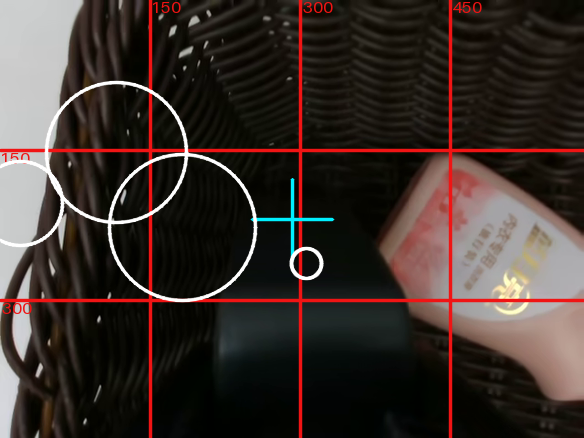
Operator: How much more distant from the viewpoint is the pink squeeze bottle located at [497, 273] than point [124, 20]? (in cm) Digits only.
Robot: 4.7
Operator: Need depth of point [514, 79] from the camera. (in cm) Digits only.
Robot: 17.3
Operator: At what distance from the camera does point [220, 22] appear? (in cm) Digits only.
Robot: 15.4
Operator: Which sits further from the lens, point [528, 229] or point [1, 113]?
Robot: point [1, 113]
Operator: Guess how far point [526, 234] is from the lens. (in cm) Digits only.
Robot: 18.2
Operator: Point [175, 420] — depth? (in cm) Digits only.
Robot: 8.7
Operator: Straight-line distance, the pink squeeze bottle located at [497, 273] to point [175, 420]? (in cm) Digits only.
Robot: 12.7
